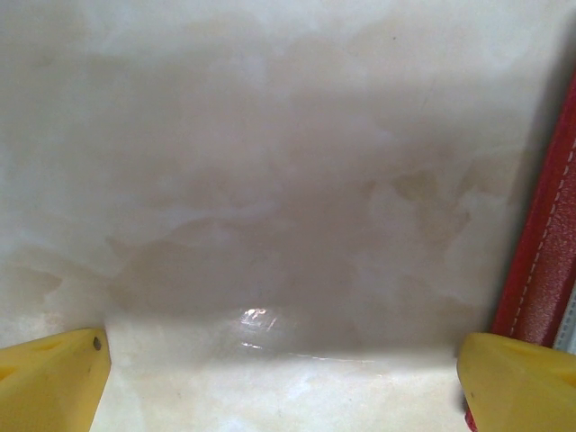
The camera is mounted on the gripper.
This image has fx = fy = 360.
gripper line to the card holder near 545,253, vertical (wrist cam): 0.03 metres up
the card holder near 545,253 horizontal side vs hand: right
the card holder near 545,253 depth: 0.08 metres
